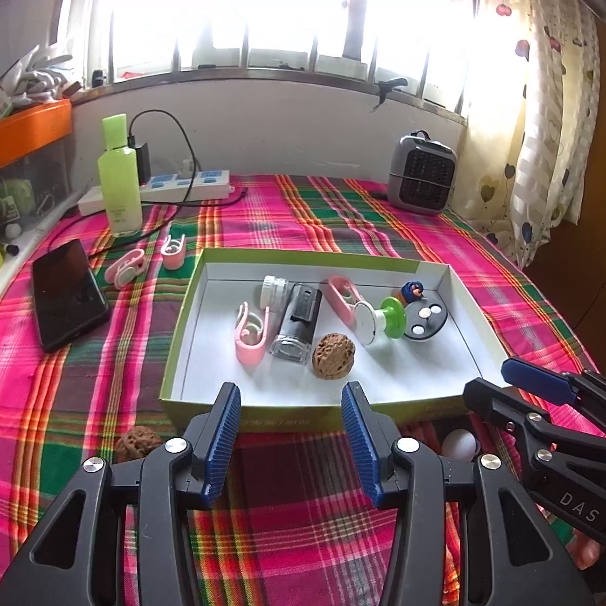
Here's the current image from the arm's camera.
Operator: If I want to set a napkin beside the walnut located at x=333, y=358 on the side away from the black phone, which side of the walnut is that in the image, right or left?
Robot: Right.
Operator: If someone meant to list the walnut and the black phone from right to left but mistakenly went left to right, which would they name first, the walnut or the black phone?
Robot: The black phone.
